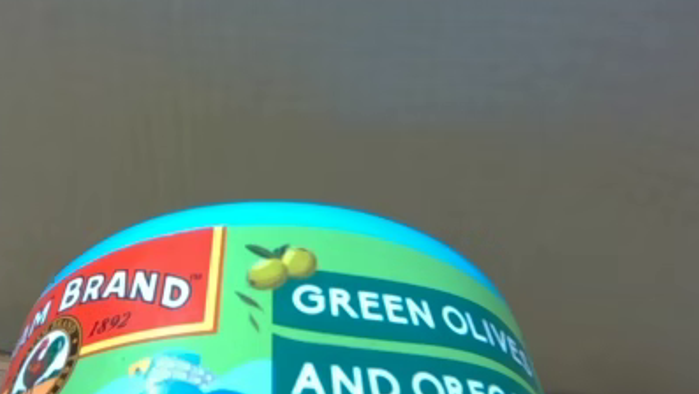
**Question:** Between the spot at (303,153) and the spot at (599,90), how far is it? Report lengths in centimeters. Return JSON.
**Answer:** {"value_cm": 9.7}

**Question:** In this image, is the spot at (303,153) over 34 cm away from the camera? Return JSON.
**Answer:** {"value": false}

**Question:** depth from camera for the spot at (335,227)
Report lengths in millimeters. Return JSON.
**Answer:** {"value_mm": 72}

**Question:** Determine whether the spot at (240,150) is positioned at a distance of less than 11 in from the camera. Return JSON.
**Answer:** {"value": true}

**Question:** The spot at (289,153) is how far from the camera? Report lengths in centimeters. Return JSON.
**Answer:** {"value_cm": 21.0}

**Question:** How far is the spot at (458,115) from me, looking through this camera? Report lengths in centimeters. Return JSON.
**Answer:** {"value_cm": 19.5}

